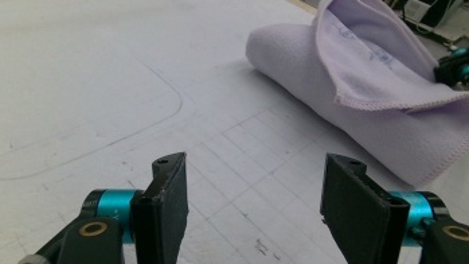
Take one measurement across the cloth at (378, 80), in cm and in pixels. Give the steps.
Real span ≈ 16.5 cm
Opposite edges: (305, 24), (468, 148)
Apparent span = √((468 − 305)² + (148 − 24)²) = 205 px
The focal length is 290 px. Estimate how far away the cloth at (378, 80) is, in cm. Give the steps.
Depth = focal length × real span ÷ apparent span = 290 × 16.5 ÷ 205 = 23.3 cm
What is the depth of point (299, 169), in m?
0.211
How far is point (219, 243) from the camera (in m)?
0.158
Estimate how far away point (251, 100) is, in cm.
25.9
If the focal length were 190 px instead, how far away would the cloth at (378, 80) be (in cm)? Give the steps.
Depth = focal length × real span ÷ apparent span = 190 × 16.5 ÷ 205 = 15.3 cm
